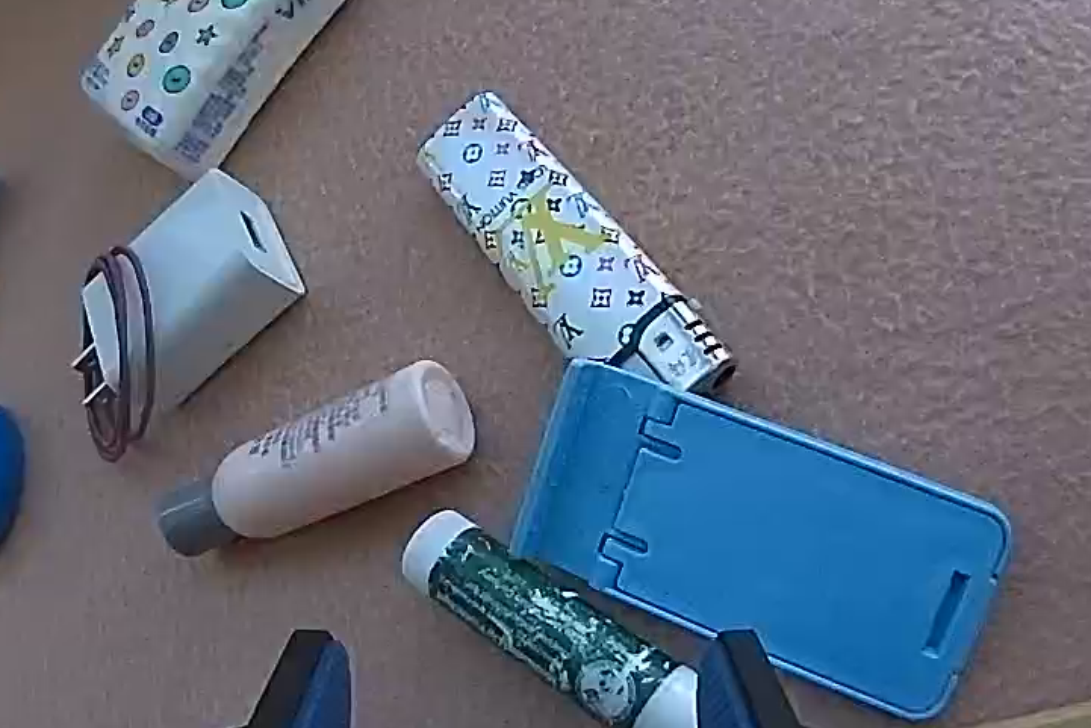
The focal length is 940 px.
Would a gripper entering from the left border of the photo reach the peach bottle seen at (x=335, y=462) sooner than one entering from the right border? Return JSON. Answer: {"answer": "yes"}
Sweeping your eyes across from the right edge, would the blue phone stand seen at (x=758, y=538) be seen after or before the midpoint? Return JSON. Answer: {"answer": "before"}
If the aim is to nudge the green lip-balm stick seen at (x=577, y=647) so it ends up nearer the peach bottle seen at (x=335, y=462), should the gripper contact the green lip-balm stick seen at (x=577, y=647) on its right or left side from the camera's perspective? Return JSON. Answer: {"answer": "right"}
